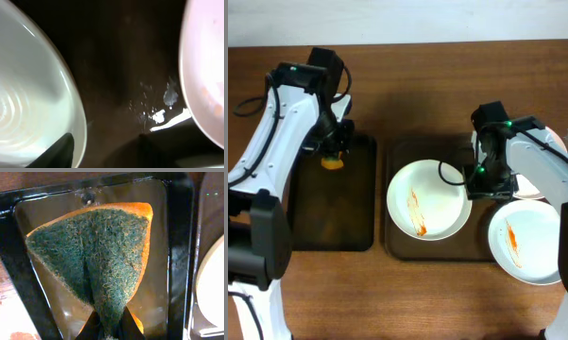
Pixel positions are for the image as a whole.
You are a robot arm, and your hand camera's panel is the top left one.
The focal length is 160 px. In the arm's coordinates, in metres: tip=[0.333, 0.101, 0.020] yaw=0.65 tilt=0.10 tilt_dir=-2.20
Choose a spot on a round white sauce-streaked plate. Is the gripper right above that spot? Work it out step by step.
Round white sauce-streaked plate: pixel (8, 94)
Going straight down, the gripper lands at: (107, 112)
Offset right in the picture ≈ -0.073 m
Offset up in the picture ≈ 0.014 m
Picture right, in the arm's axes = (cos(yaw), sin(yaw)) = (cos(0.65), sin(0.65)) = (0.796, 0.605)
Picture up, in the arm's axes = (-sin(yaw), cos(yaw)) = (-0.605, 0.796)
Move = offset right · picture right + offset up · picture up = -0.073 · (0.796, 0.605) + 0.014 · (-0.605, 0.796) = (-0.067, -0.033) m
Goal = tip + move = (0.333, 0.101) + (-0.067, -0.033) = (0.266, 0.068) m
Distance to move = √((-0.067)² + (-0.033)²) = 0.075 m
Lined up (within 0.02 m)? 0.075 ≥ 0.02, so no
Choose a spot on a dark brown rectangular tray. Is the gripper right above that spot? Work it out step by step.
Dark brown rectangular tray: pixel (115, 60)
Going straight down, the gripper lands at: (107, 112)
Offset right in the picture ≈ 0.004 m
Offset up in the picture ≈ 0.042 m
Picture right, in the arm's axes = (cos(yaw), sin(yaw)) = (cos(0.65), sin(0.65)) = (0.796, 0.605)
Picture up, in the arm's axes = (-sin(yaw), cos(yaw)) = (-0.605, 0.796)
Move = offset right · picture right + offset up · picture up = 0.004 · (0.796, 0.605) + 0.042 · (-0.605, 0.796) = (-0.022, 0.036) m
Goal = tip + move = (0.333, 0.101) + (-0.022, 0.036) = (0.311, 0.137) m
Distance to move = √((-0.022)² + 0.036²) = 0.042 m
Lined up (within 0.02 m)? 0.042 ≥ 0.02, so no
